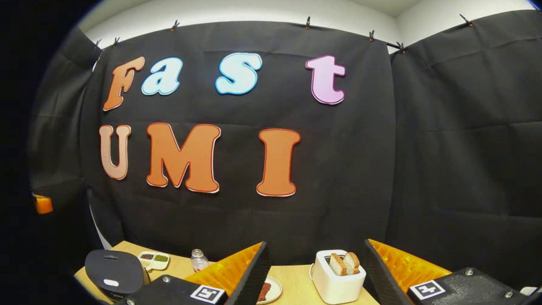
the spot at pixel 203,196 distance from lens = 787 mm
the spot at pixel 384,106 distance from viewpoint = 853 mm
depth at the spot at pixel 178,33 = 792 mm
